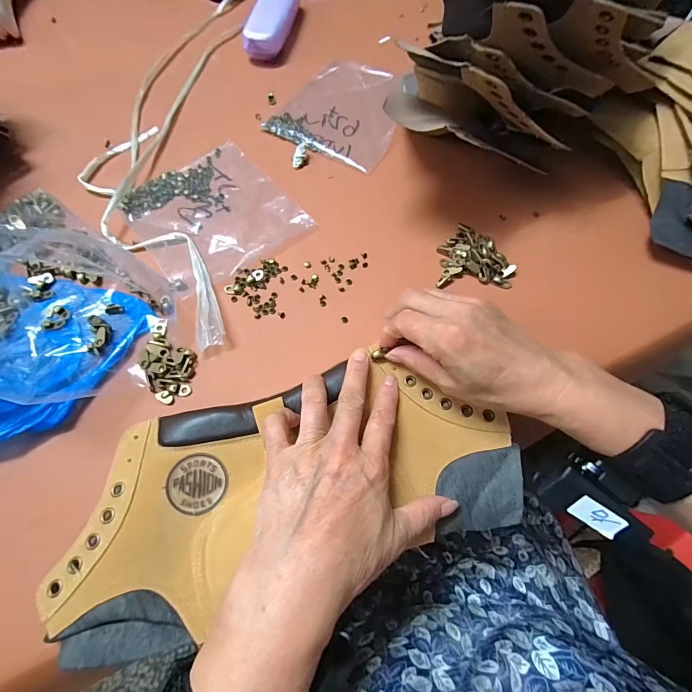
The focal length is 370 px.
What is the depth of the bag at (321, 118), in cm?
42.6
